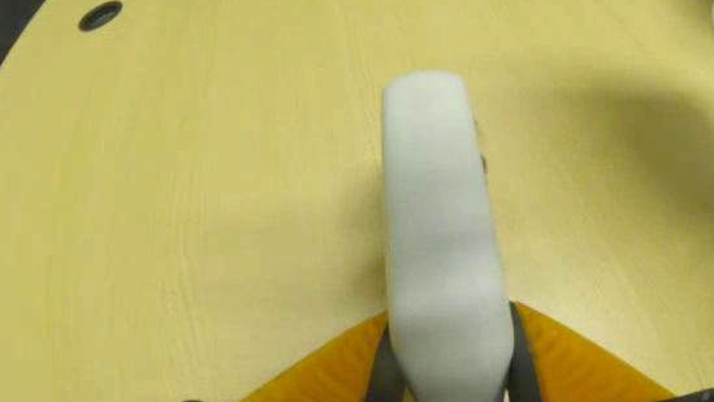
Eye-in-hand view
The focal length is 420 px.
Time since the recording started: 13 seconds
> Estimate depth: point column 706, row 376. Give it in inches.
roughly 5.9 in
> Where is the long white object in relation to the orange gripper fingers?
The long white object is between the orange gripper fingers.
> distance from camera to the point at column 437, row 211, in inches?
roughly 5.0 in
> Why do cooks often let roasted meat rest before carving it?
Resting helps the meat keep more of its juices when it is cut.
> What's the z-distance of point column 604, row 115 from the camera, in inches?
roughly 9.2 in
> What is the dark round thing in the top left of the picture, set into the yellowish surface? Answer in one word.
Hole
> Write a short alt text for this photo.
Gripper holding a long white object
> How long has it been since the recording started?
It has been 13 seconds since the recording started.
